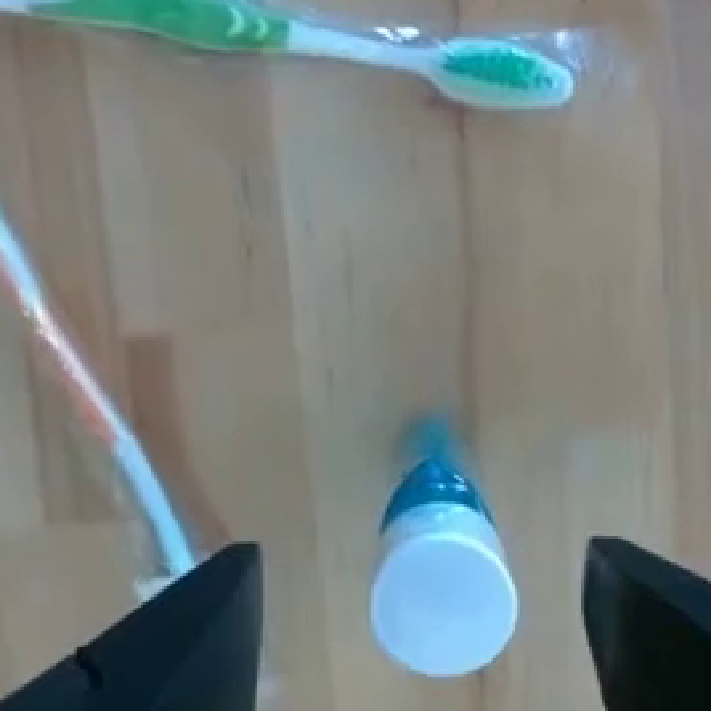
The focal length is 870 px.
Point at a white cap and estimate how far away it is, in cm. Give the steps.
Location: (444, 595)
Edges: (372, 590), (516, 590)
Size in the image = 516 - 372 = 144 px
Real size ≈ 2.2 cm
Distance from the camera = focal length * real size / size in the image = 870 * 2.2 / 144 = 13.3 cm
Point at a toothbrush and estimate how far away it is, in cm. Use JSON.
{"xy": [497, 75], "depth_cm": 20.4}
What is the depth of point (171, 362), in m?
0.230
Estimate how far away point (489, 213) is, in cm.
21.7
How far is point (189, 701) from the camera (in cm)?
7.1
